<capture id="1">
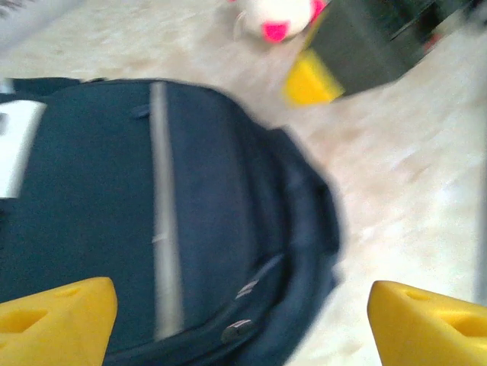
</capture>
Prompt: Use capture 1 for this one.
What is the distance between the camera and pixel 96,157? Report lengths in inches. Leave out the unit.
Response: 9.1

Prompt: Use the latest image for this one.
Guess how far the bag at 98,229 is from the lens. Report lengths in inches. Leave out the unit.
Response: 7.8

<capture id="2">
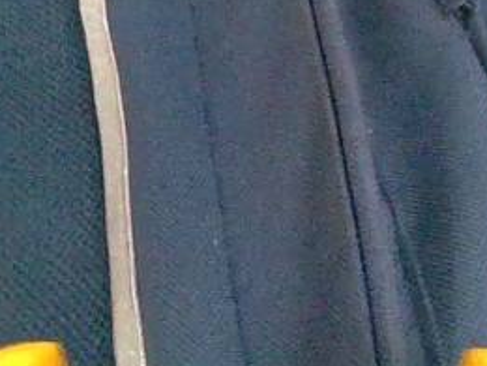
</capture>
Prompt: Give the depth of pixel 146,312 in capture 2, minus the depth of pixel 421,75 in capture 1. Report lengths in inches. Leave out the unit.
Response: -11.0

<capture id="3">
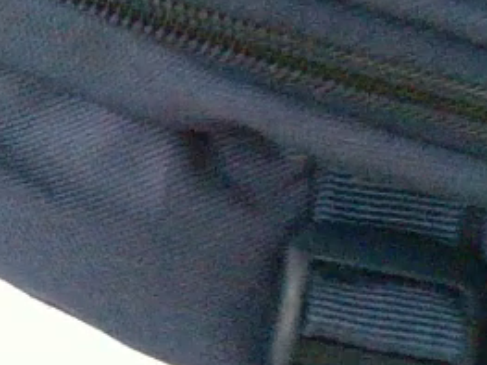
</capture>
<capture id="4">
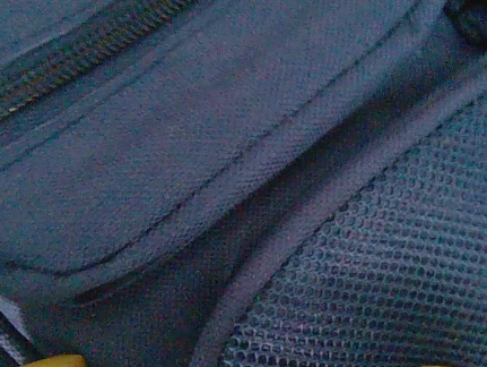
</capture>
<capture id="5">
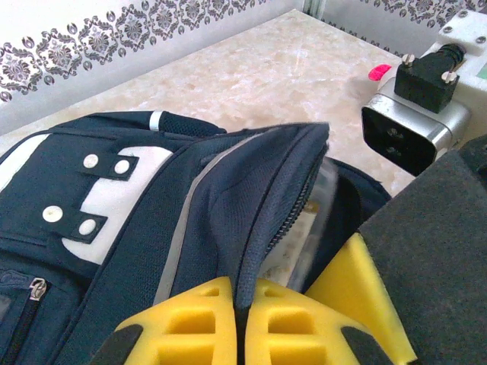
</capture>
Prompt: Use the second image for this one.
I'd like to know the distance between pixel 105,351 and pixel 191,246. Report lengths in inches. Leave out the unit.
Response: 1.0

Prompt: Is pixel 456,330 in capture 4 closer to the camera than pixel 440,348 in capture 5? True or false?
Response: False

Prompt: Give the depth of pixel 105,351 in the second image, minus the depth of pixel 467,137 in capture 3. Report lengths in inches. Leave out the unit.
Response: 1.8

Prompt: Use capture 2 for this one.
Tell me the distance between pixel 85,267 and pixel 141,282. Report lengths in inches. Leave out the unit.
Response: 0.6

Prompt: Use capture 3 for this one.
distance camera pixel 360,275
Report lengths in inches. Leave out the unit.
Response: 4.7

